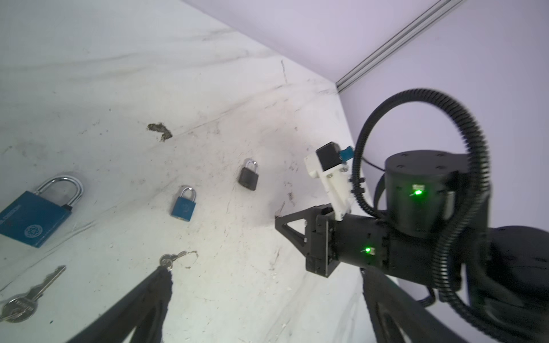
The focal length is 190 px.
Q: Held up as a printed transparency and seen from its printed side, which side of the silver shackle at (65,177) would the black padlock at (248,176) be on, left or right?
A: Right.
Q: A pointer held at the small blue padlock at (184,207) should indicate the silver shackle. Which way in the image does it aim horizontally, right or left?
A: Left.
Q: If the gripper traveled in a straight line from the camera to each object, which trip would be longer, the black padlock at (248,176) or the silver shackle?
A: The black padlock.
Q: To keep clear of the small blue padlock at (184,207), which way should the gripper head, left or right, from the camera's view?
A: Right.
